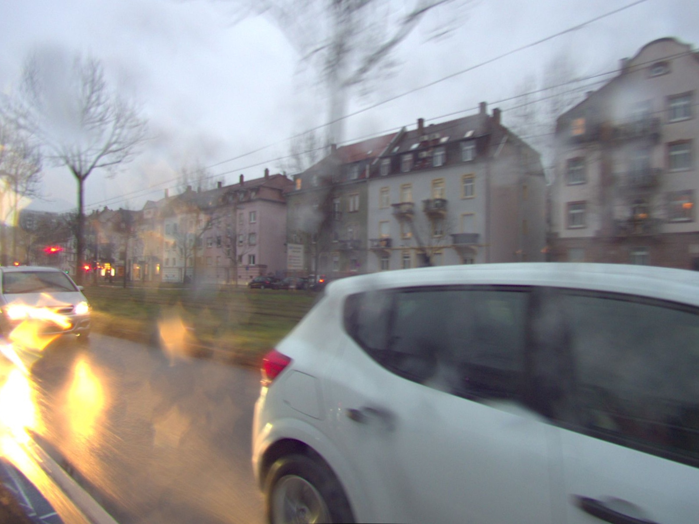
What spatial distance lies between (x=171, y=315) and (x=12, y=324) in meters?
4.35

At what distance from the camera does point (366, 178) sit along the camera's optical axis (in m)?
48.8

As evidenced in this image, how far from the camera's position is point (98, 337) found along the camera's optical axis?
9883 mm

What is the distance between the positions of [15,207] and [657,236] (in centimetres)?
3833

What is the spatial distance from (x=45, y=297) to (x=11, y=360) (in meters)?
1.38

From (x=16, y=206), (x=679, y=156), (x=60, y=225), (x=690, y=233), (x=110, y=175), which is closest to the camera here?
(x=110, y=175)

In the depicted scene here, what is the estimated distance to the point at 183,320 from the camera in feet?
38.7

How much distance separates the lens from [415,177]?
4446 centimetres

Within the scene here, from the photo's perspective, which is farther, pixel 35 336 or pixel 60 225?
pixel 60 225

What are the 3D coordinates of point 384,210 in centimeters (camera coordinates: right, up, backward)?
(385, 547, -4714)

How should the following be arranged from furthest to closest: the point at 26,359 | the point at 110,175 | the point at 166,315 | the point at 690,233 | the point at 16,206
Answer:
the point at 690,233, the point at 16,206, the point at 110,175, the point at 166,315, the point at 26,359

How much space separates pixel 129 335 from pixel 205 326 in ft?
5.63

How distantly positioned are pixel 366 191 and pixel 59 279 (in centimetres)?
4102

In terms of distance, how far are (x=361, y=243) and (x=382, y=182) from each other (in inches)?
274

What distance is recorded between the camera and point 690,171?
29033 mm

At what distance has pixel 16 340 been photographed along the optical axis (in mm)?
9375

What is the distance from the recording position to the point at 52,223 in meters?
59.8

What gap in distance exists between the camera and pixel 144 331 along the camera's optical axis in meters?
9.70

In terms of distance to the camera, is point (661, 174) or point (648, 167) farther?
point (648, 167)

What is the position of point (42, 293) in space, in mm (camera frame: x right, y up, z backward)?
(-6751, -674, -9750)

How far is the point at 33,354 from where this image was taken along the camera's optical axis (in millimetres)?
9426

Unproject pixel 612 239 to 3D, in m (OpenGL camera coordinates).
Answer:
(19.59, 1.63, -32.05)

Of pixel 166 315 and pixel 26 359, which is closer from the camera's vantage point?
pixel 26 359
